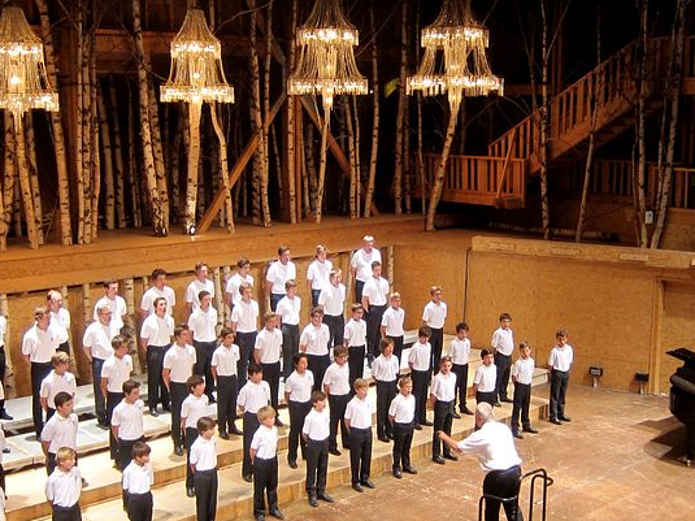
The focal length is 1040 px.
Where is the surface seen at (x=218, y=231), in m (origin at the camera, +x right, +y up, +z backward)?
(-1.88, 0.42, -15.23)

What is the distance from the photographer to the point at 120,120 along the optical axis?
15.8 meters

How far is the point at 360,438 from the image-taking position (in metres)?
10.5

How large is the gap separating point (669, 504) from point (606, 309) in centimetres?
442

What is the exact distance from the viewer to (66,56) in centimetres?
1353

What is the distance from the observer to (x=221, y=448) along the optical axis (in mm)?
10828

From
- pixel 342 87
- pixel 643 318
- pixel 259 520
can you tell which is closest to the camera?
pixel 259 520

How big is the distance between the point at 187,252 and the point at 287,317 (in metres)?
2.16

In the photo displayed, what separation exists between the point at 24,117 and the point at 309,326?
4711 mm

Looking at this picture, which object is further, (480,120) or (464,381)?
(480,120)

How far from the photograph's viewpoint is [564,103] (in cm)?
1638

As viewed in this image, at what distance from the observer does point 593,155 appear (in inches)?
657

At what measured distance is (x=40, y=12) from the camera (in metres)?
13.0

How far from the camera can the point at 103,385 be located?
34.8ft

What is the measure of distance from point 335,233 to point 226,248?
81.6 inches

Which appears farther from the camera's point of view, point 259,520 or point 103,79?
point 103,79

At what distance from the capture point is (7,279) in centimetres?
1254

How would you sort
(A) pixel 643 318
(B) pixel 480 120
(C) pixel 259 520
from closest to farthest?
(C) pixel 259 520 < (A) pixel 643 318 < (B) pixel 480 120

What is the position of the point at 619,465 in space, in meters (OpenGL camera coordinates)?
(3.01, -2.28, -11.54)

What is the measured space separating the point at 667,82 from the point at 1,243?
30.8 ft

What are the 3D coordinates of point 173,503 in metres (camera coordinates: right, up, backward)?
(-1.66, -2.32, -9.85)

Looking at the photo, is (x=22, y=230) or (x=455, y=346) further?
(x=22, y=230)

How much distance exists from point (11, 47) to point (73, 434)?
3.62 m
